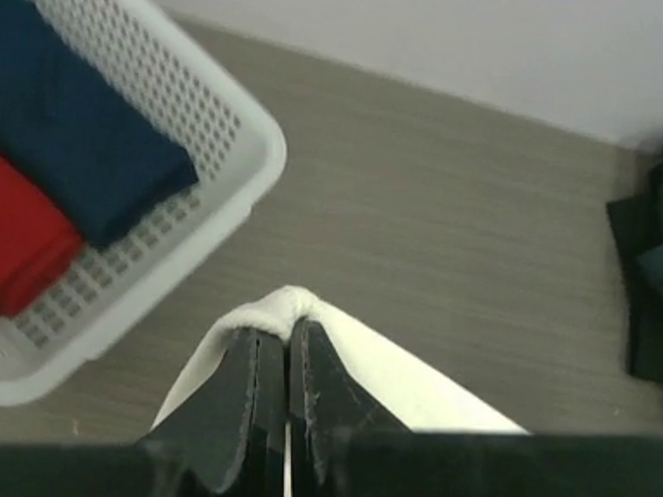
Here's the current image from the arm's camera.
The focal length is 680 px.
[request] I'd like the distance from the camera to point (546, 265).
[reply] 622 millimeters.
[request] What's the camera depth reading for the white lattice basket at (208, 184)? Answer 'skip' if you can't see it.
[reply] 541 millimeters.
[request] What's the spatial distance between point (87, 404) and the rolled navy tee at (44, 104)? Answer 'skip' if you can't see it.
[reply] 222 millimeters.
